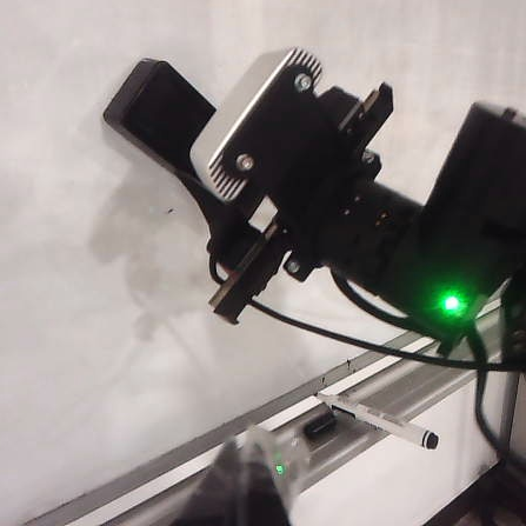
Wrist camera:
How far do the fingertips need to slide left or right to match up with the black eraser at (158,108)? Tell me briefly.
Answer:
Maybe 0.077 m left.
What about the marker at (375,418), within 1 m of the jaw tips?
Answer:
Yes
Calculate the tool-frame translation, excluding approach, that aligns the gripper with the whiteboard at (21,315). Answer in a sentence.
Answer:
The gripper should go 0.166 m left and 0.128 m down.
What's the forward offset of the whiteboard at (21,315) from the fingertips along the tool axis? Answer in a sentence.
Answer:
I'd say 0.214 m.
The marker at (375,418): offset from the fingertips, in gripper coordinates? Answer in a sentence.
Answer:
In the gripper's own frame, the offset from the fingertips to the marker at (375,418) is 0.086 m right, 0.307 m down and 0.298 m forward.
